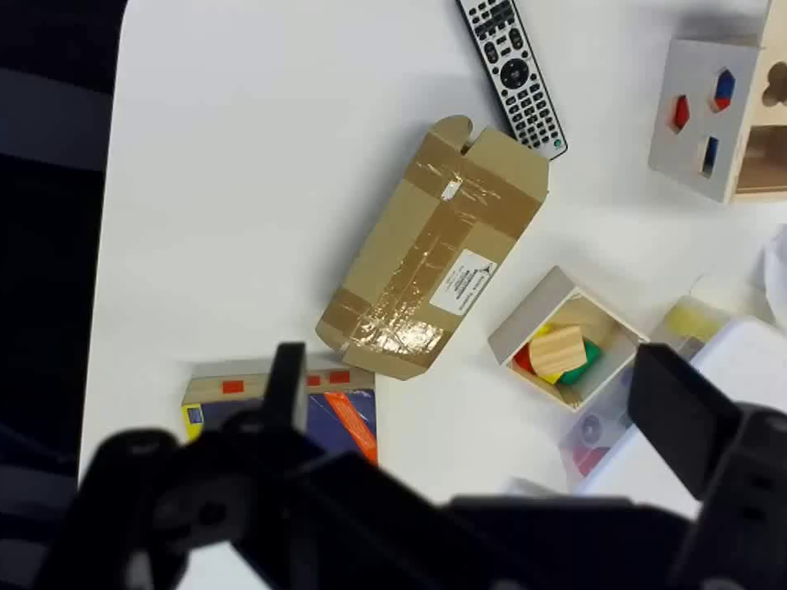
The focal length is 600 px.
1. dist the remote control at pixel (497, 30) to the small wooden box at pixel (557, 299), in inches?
about 12.1 in
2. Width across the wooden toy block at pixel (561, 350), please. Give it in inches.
about 2.7 in
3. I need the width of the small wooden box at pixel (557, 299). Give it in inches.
about 6.1 in
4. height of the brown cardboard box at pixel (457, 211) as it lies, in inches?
about 2.7 in
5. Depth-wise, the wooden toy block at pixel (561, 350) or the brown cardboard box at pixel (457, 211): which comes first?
the brown cardboard box
